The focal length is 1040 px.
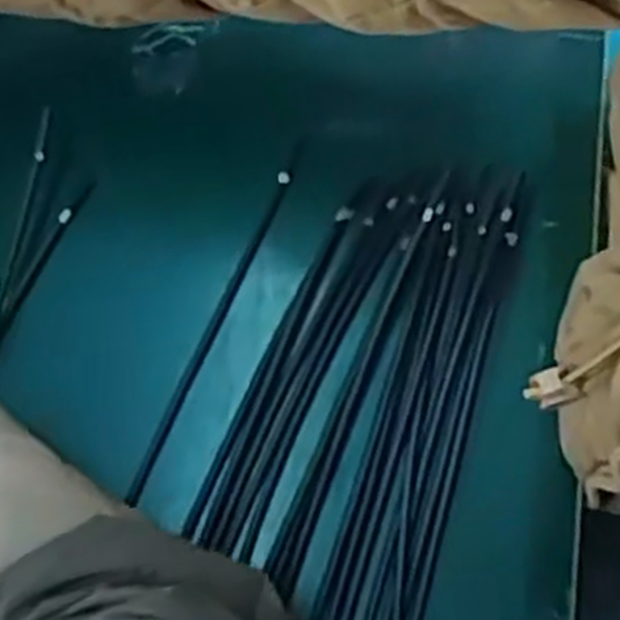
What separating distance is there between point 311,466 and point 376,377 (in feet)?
0.13

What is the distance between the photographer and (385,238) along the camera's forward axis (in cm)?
40.4

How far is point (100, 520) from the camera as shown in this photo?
11.87 inches

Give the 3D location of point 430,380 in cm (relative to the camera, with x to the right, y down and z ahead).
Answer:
(4.5, 2.6, 39.1)

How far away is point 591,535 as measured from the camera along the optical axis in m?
0.38

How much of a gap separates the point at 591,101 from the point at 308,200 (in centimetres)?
12.1

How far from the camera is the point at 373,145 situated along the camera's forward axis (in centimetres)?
42.0

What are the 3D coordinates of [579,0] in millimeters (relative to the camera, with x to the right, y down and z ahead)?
(76, -87, 287)

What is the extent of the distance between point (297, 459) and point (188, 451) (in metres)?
0.04

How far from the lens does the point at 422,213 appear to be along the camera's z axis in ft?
1.31

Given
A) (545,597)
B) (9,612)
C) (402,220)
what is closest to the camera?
(9,612)

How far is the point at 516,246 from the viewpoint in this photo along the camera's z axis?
0.40 metres

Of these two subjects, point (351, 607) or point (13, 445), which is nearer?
point (13, 445)

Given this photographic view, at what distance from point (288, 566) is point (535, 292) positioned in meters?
0.14

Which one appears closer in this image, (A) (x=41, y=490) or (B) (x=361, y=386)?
(A) (x=41, y=490)

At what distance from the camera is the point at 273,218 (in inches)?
16.24

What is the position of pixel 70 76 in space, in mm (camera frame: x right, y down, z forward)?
(-100, -97, 428)

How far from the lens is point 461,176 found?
0.41 meters

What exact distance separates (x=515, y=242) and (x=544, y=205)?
0.80 inches

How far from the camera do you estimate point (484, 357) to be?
1.285 ft

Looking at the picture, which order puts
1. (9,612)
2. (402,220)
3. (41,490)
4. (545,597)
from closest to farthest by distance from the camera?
1. (9,612)
2. (41,490)
3. (545,597)
4. (402,220)

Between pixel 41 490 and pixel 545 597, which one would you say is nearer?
pixel 41 490

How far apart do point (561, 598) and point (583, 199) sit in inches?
5.90
